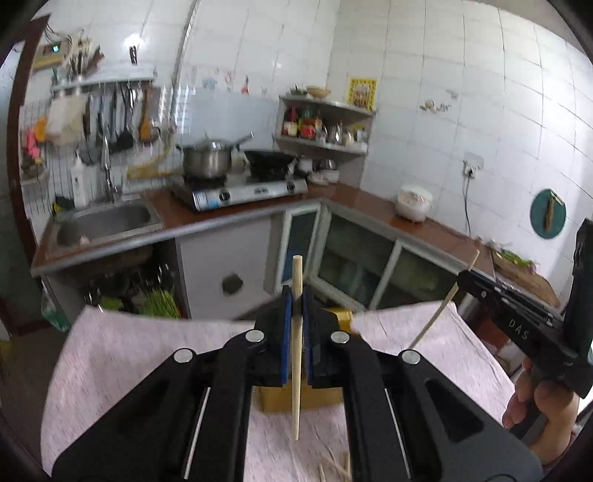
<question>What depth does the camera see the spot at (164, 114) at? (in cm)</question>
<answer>97.1 centimeters.</answer>
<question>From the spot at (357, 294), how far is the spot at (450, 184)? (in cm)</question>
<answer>102.5 centimeters.</answer>
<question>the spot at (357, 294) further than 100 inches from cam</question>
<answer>No.</answer>
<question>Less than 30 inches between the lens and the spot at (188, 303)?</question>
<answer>No.</answer>
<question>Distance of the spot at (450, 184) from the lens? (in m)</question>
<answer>1.330 meters.</answer>
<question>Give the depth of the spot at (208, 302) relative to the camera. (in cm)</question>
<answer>111.6 centimeters.</answer>
